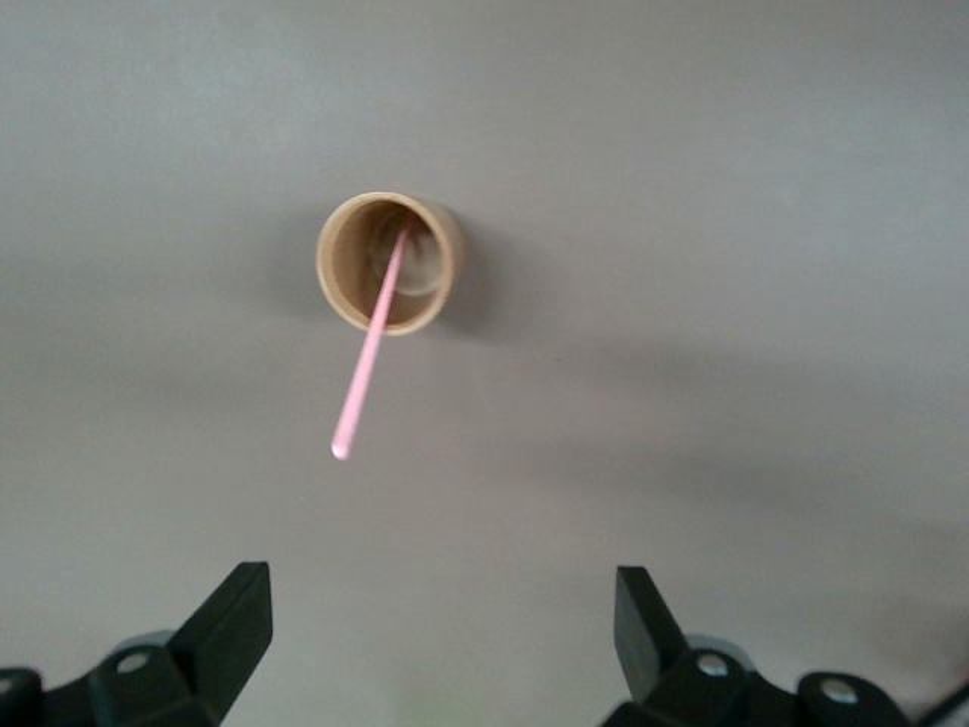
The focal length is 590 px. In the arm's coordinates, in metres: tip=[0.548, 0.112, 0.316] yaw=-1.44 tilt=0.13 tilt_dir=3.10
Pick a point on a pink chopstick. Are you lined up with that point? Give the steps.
Pink chopstick: at (344, 435)
Going straight down, the gripper lands at: (480, 340)
Error right in the image ~ -0.063 m
Error up in the image ~ -0.008 m
Image right, in the arm's axes = (cos(yaw), sin(yaw)) = (cos(-1.44), sin(-1.44)) = (0.130, -0.991)
Image up, in the arm's axes = (-sin(yaw), cos(yaw)) = (0.991, 0.130)
Move = error right * image right + error up * image up = -0.063 * (0.130, -0.991) + (-0.008) * (0.991, 0.130) = (-0.016, 0.061) m
Target = tip + move = (0.548, 0.112) + (-0.016, 0.061) = (0.532, 0.173) m
Length of the move = sqrt((-0.016)**2 + 0.061**2) = 0.063 m
Lined up (within 0.02 m)? 0.063 >= 0.02, so no
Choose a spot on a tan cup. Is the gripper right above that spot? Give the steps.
Tan cup: at (344, 261)
Going straight down, the gripper lands at: (480, 340)
Error right in the image ~ -0.084 m
Error up in the image ~ 0.072 m
Image right, in the arm's axes = (cos(yaw), sin(yaw)) = (cos(-1.44), sin(-1.44)) = (0.130, -0.991)
Image up, in the arm's axes = (-sin(yaw), cos(yaw)) = (0.991, 0.130)
Move = error right * image right + error up * image up = -0.084 * (0.130, -0.991) + 0.072 * (0.991, 0.130) = (0.060, 0.093) m
Target = tip + move = (0.548, 0.112) + (0.060, 0.093) = (0.608, 0.205) m
Length of the move = sqrt(0.060**2 + 0.093**2) = 0.111 m
Lined up (within 0.02 m)? 0.111 >= 0.02, so no
